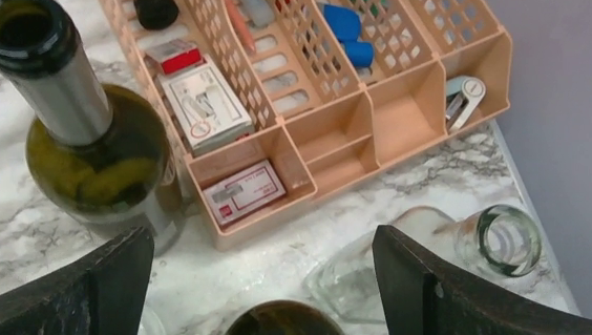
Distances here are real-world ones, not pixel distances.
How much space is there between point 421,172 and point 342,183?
3.65 inches

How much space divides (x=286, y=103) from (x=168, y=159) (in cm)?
23.9

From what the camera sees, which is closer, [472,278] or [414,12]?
[472,278]

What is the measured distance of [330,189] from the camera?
1.425ft

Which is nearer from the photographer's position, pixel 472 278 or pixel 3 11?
pixel 472 278

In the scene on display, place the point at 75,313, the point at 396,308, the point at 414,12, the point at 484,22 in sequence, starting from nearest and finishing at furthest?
the point at 75,313 < the point at 396,308 < the point at 484,22 < the point at 414,12

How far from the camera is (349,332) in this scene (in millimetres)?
412

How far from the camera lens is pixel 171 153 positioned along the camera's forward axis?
0.253m

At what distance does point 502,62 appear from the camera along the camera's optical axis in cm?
46.0

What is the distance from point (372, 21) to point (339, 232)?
0.223m

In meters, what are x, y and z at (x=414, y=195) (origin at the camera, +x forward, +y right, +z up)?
(0.467, 0.120, -0.029)

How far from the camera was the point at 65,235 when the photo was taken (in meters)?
0.393

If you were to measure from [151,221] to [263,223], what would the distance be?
104mm

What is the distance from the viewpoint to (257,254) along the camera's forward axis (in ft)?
1.373

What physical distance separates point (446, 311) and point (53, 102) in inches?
5.83

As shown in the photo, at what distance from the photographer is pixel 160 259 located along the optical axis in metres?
0.402

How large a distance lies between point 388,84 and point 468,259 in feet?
0.805

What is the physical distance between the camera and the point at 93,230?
0.276 meters

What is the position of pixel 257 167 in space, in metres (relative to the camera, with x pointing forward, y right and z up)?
(0.427, -0.036, 0.000)

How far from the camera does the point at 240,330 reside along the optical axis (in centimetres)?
21.5

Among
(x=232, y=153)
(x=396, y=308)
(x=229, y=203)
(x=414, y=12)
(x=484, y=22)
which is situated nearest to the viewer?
(x=396, y=308)

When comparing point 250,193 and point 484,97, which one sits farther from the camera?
point 484,97

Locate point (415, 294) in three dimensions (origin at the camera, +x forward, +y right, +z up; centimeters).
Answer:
(10.5, 2.7, -2.9)
